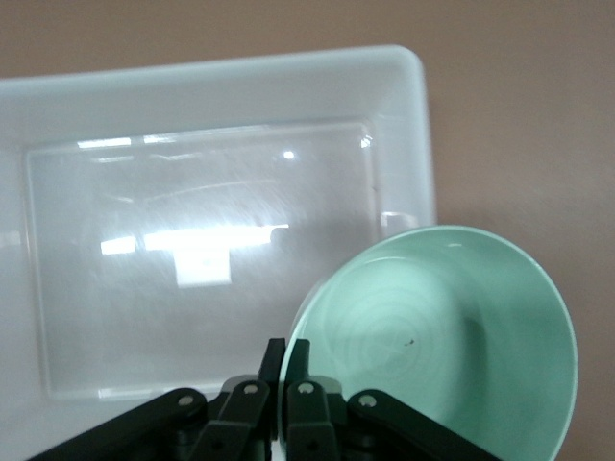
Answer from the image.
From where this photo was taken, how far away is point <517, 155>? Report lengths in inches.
12.4 in.

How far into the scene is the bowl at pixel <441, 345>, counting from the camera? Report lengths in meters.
0.187 m.

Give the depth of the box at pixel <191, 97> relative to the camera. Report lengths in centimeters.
25.3 cm.

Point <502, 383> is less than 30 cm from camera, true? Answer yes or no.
Yes.

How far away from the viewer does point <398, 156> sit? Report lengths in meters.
0.269 m.

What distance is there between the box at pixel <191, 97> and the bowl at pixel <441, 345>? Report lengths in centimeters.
22.0 cm.

